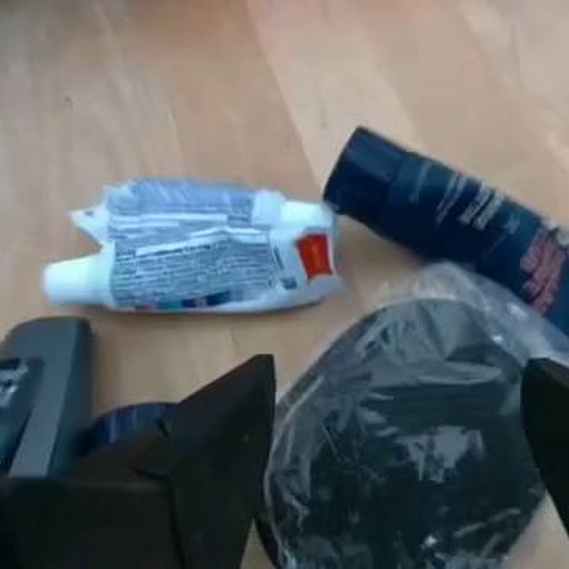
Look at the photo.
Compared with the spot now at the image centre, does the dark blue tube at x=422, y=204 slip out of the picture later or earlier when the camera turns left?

earlier

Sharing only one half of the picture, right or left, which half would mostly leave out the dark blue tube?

left

